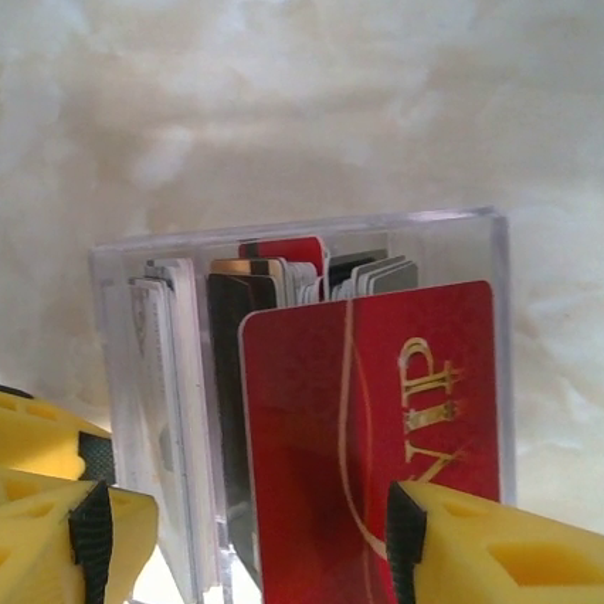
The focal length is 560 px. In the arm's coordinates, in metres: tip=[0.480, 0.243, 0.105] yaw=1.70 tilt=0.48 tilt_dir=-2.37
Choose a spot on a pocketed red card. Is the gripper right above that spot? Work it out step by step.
Pocketed red card: at (369, 390)
Spot straight below the gripper: (261, 491)
Offset right in the image ≈ 0.018 m
Offset up in the image ≈ 0.017 m
Image right, in the arm's axes = (cos(yaw), sin(yaw)) = (cos(1.70), sin(1.70)) = (-0.129, 0.992)
Image up, in the arm's axes = (-sin(yaw), cos(yaw)) = (-0.992, -0.129)
Move = offset right × image right + offset up × image up = 0.018 × (-0.129, 0.992) + 0.017 × (-0.992, -0.129) = (-0.019, 0.016) m
Target = tip + move = (0.480, 0.243) + (-0.019, 0.016) = (0.461, 0.259) m
Length of the move = √((-0.019)² + 0.016²) = 0.025 m
Lined up (within 0.02 m)? 0.025 ≥ 0.02, so no
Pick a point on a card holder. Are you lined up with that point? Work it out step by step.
Card holder: at (180, 298)
Spot straight below the gripper: (261, 491)
Offset right in the image ≈ -0.028 m
Offset up in the image ≈ 0.032 m
Image right, in the arm's axes = (cos(yaw), sin(yaw)) = (cos(1.70), sin(1.70)) = (-0.129, 0.992)
Image up, in the arm's axes = (-sin(yaw), cos(yaw)) = (-0.992, -0.129)
Move = offset right × image right + offset up × image up = -0.028 × (-0.129, 0.992) + 0.032 × (-0.992, -0.129) = (-0.028, -0.032) m
Target = tip + move = (0.480, 0.243) + (-0.028, -0.032) = (0.452, 0.211) m
Length of the move = √((-0.028)² + (-0.032)²) = 0.043 m
Lined up (within 0.02 m)? 0.043 ≥ 0.02, so no
